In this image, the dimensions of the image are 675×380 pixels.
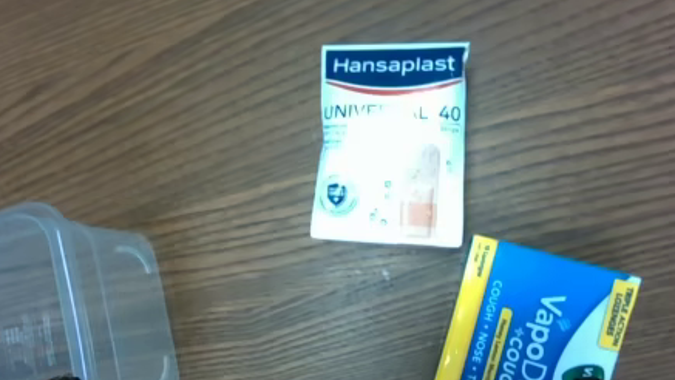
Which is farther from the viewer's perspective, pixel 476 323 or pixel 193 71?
pixel 193 71

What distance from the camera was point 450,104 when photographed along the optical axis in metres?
0.259

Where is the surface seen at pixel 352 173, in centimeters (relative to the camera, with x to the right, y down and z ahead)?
(0.8, -0.8, 26.2)

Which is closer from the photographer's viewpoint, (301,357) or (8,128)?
(301,357)

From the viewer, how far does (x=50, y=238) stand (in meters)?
0.226

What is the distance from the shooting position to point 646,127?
27.7 cm

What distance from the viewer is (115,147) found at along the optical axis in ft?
1.115

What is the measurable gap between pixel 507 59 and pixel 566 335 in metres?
0.156

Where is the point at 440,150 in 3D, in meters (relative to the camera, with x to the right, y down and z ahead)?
(0.052, -0.020, 0.257)

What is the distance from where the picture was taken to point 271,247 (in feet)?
1.014

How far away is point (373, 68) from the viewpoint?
26.9 cm

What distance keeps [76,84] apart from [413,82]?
242mm

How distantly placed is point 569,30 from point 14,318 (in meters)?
0.404

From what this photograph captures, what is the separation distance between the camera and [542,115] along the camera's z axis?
0.944 feet

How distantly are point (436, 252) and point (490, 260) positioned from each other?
0.039 m

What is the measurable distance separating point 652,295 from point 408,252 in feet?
0.422

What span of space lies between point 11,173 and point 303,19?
23.8cm

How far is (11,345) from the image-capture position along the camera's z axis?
13.23 inches

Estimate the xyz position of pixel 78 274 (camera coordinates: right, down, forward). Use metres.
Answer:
(-0.121, 0.039, 0.226)

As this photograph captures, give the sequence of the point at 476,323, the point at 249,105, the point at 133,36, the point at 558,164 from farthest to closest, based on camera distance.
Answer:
the point at 133,36 > the point at 249,105 > the point at 558,164 > the point at 476,323

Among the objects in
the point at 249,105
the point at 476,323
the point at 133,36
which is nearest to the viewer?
the point at 476,323

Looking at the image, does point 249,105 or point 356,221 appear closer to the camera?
point 356,221

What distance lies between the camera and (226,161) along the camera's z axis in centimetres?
32.2
